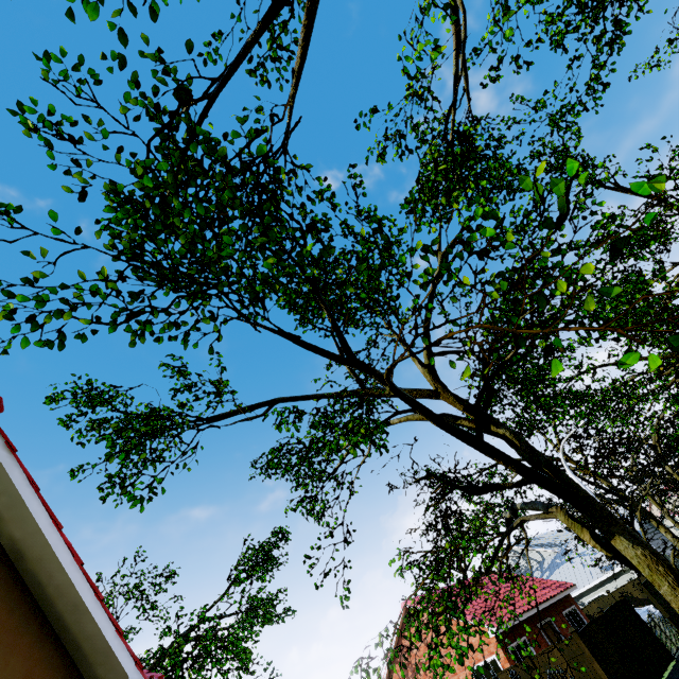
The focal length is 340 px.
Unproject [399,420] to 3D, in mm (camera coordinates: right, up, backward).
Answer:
(1898, -2570, -10750)

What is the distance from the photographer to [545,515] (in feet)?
24.3

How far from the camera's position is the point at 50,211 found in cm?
344

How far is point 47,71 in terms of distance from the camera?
396 centimetres

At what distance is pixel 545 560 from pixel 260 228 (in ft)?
148

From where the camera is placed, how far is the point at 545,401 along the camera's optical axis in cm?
1012

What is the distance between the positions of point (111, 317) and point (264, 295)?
214 centimetres

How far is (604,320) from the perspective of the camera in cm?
664

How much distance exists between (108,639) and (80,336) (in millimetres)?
2920

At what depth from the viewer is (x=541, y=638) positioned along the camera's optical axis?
19.4 meters

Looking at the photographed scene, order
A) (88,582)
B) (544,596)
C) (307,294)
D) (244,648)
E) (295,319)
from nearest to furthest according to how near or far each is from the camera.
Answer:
(88,582) → (307,294) → (295,319) → (544,596) → (244,648)

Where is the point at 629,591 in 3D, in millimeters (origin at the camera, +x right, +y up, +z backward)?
(22542, -19575, -26375)

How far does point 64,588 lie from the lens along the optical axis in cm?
282

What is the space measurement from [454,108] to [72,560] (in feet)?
35.7

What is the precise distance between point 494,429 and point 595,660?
12.2m

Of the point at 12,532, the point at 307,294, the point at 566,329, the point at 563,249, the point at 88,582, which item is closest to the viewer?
the point at 566,329

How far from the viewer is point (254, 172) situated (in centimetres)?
519

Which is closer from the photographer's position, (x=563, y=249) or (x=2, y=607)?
(x=2, y=607)

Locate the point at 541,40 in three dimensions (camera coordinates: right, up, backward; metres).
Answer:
(5.58, 8.25, -9.38)

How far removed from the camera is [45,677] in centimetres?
262

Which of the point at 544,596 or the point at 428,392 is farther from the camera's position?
the point at 544,596

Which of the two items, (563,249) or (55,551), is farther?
(563,249)

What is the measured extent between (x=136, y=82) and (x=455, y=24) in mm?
7415
